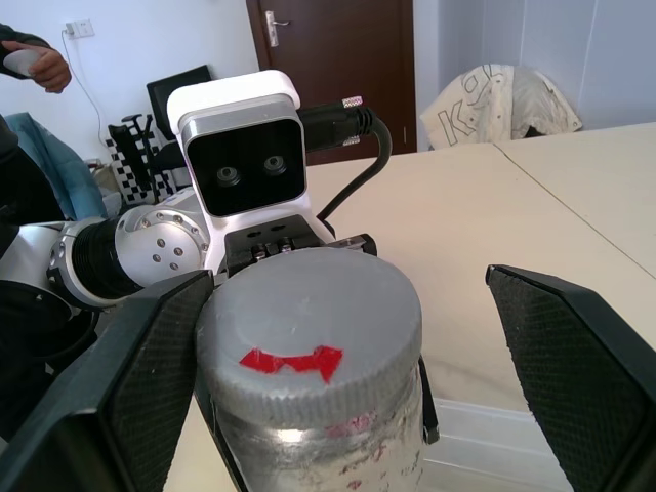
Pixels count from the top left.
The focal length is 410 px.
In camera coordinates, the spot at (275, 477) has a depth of 3.2 in.
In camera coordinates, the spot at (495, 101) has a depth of 46.7 in.
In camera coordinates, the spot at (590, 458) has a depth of 2.6 in.
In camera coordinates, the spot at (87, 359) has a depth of 2.4 in.
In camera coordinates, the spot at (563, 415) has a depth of 2.8 in.
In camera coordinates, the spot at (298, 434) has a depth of 2.9 in.
